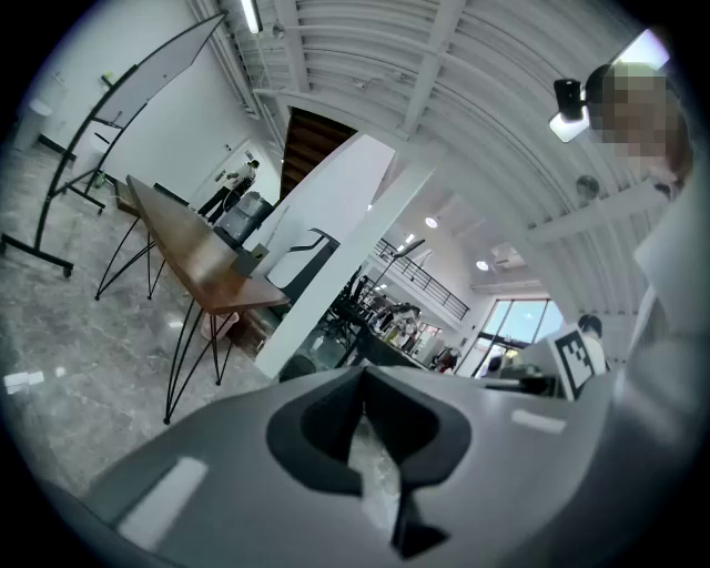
So which is further, the spot at [260, 303] or the spot at [312, 341]? Reply in plain English.
The spot at [312, 341] is further.
Quick one: depth of the spot at [232, 235]? Measure in m. A rough figure will do. Reply in plain English.
Close to 2.3 m.
Distance from camera: which is greater, the spot at [281, 375] or the spot at [447, 264]? Reply in plain English.
The spot at [447, 264] is further.
From the camera's point of view, which is nearer: the spot at [286, 239] or the spot at [447, 357]? Reply in plain English.
Looks like the spot at [286, 239].
